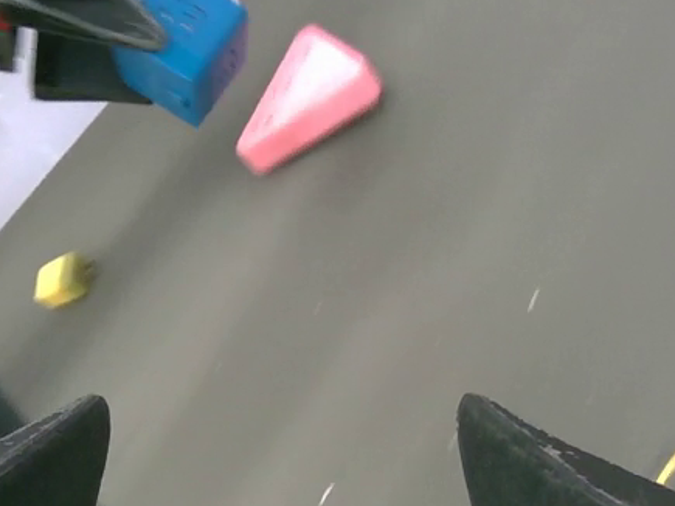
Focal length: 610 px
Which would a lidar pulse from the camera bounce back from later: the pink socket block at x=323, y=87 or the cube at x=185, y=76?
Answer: The pink socket block
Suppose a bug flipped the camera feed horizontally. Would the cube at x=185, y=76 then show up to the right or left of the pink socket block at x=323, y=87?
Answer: Right
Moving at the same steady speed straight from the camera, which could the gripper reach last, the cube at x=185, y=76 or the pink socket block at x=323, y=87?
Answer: The pink socket block
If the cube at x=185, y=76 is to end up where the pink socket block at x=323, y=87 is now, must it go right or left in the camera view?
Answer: Right
